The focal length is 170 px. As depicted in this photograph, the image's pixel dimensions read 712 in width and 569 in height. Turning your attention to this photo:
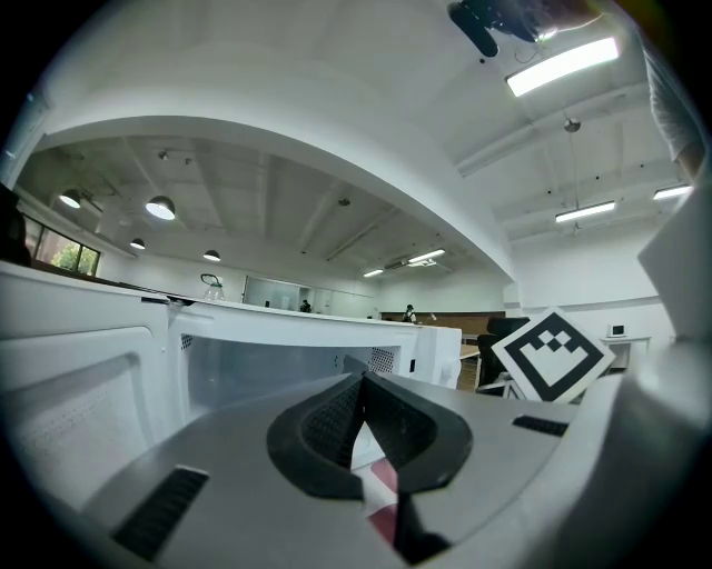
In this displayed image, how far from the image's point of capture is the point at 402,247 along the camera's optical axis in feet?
16.68

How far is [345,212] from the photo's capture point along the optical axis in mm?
3825

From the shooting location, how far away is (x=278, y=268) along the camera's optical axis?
206.69 inches

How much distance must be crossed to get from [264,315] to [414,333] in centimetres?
22.3

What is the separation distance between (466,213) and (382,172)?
61.79 inches

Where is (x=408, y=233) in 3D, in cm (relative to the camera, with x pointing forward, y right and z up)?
(428.0, 135.0, 144.7)

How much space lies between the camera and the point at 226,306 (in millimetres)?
132

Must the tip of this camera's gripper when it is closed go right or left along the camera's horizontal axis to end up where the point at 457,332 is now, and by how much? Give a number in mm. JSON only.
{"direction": "right", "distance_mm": 180}

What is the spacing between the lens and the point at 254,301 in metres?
4.84

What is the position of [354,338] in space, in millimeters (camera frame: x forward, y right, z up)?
(204, -5, -63)

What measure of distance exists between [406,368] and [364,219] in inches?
164.13

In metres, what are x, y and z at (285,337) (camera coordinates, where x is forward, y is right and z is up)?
(0.160, -0.074, -0.051)

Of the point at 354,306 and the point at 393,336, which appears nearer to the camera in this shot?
the point at 393,336

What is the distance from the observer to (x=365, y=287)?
6107 millimetres

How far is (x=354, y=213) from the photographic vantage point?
12.594 ft

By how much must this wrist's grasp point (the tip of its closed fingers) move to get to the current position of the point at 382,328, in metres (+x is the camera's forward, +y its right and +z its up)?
(0.118, 0.025, -0.003)

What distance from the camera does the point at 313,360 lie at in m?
0.42

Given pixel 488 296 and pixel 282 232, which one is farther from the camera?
pixel 282 232

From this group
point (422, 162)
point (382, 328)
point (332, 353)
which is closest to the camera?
point (382, 328)

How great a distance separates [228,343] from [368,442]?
352 millimetres

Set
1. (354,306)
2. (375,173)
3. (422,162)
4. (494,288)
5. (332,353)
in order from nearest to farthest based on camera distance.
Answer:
(332,353)
(375,173)
(422,162)
(494,288)
(354,306)

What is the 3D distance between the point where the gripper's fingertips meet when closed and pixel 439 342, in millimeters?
191

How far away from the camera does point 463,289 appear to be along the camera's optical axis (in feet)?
14.60

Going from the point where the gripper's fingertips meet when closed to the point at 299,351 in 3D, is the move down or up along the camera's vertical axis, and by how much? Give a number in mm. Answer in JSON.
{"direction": "down", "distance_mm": 113}

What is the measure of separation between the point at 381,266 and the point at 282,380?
5873 millimetres

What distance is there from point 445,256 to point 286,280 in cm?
514.4

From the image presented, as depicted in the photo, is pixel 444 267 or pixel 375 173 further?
pixel 444 267
